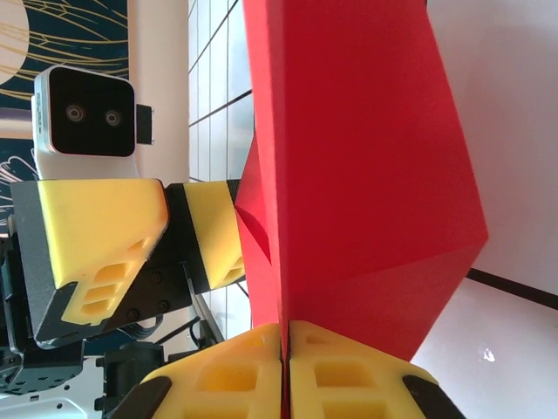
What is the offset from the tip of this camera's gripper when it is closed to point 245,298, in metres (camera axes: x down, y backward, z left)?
(0.055, -0.271, 0.037)

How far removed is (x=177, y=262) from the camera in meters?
0.187

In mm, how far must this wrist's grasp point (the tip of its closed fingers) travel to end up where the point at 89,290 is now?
69

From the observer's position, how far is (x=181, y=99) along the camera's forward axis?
702mm

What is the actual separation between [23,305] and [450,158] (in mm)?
173

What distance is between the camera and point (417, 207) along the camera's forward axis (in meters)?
0.093

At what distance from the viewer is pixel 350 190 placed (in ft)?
0.269

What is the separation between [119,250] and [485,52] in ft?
0.426

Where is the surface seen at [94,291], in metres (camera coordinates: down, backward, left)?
(0.027, -0.117, 0.063)

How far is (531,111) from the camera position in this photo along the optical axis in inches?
3.80

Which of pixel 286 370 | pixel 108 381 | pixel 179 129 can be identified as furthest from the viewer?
pixel 179 129

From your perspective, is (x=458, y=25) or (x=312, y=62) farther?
(x=458, y=25)

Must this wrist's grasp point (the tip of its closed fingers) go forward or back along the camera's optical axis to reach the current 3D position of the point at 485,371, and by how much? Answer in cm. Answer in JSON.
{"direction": "forward", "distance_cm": 1.9}

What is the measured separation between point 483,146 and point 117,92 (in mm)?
171

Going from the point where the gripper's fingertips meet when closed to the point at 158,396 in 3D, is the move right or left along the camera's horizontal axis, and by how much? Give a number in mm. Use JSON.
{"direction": "left", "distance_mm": 22}

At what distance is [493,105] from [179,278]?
0.159 metres

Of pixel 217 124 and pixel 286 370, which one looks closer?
pixel 286 370

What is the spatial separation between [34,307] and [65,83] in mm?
104

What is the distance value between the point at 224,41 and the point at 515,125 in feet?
1.243

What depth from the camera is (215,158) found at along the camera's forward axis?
1.534 feet

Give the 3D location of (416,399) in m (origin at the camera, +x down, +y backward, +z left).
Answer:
(0.030, -0.055, -0.022)

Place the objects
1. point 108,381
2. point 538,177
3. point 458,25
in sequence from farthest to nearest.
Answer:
point 108,381, point 458,25, point 538,177

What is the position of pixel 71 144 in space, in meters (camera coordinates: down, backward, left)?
(-0.032, -0.160, 0.097)

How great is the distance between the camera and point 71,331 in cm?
12.7

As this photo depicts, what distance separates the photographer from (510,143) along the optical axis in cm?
10.2

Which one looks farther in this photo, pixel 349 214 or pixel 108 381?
pixel 108 381

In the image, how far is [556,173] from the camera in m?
0.091
